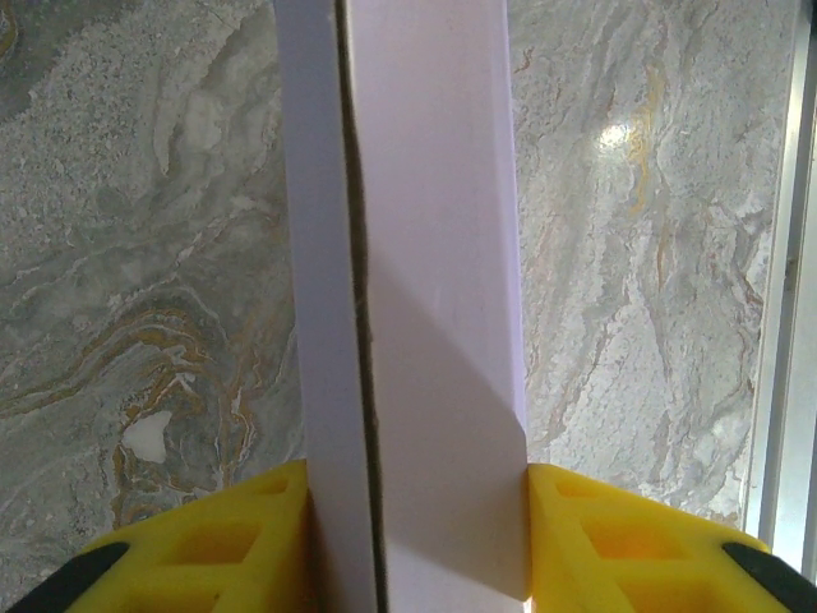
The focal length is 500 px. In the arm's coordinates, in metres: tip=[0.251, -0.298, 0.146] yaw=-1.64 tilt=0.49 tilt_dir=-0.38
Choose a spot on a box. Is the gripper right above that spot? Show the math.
Box: pixel (434, 321)
Spot straight below the gripper: (421, 495)
Offset right in the image ≈ 0.000 m
Offset up in the image ≈ 0.032 m
Image right, in the arm's axes = (cos(yaw), sin(yaw)) = (cos(-1.64), sin(-1.64)) = (-0.069, -0.998)
Image up, in the arm's axes = (-sin(yaw), cos(yaw)) = (0.998, -0.069)
Move = offset right × image right + offset up × image up = 0.000 × (-0.069, -0.998) + 0.032 × (0.998, -0.069) = (0.032, -0.002) m
Target = tip + move = (0.251, -0.298) + (0.032, -0.002) = (0.283, -0.300) m
Distance to move = √(0.032² + (-0.002)²) = 0.032 m
Lined up (within 0.02 m)? 0.032 ≥ 0.02, so no
